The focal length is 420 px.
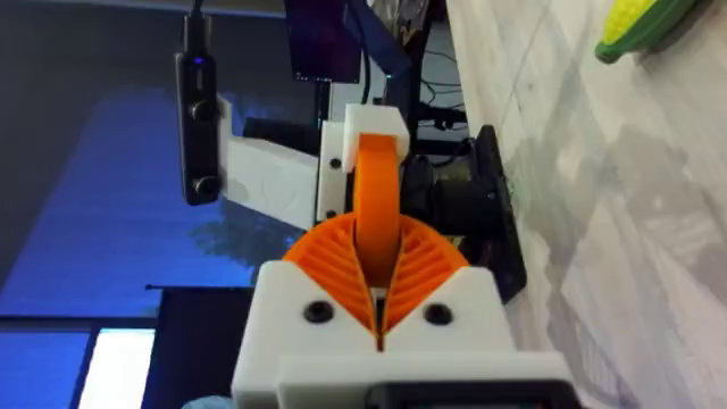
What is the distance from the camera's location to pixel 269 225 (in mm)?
2623

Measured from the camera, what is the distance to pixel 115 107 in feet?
9.18

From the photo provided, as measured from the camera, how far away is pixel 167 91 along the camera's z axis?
9.557ft

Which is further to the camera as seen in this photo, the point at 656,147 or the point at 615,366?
the point at 615,366

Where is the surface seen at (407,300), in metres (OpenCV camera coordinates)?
(0.011, 0.030, 0.123)

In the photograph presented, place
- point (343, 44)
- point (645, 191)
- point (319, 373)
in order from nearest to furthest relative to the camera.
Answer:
point (319, 373)
point (645, 191)
point (343, 44)

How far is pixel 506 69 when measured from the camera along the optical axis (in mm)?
464

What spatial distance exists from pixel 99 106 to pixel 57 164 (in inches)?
18.56

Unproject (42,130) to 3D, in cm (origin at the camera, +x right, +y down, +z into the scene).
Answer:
(-209.5, -44.0, 266.4)

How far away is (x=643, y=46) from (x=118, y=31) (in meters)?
3.65

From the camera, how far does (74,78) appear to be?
111.92 inches

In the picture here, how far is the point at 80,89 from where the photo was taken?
2.82 meters

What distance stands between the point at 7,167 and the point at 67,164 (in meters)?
0.33

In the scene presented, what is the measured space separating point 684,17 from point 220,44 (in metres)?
3.17

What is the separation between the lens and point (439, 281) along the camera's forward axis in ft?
0.42

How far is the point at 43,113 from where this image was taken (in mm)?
2712

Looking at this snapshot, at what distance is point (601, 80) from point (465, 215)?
18.5 centimetres

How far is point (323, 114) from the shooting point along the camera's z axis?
101.57 inches

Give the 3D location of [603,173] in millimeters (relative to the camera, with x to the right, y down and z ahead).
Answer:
(164, -18, 290)

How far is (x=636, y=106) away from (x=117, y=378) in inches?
103.36

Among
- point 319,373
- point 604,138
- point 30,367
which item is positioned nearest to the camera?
point 319,373

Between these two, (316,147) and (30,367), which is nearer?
(316,147)

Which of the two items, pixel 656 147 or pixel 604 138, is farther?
pixel 604 138
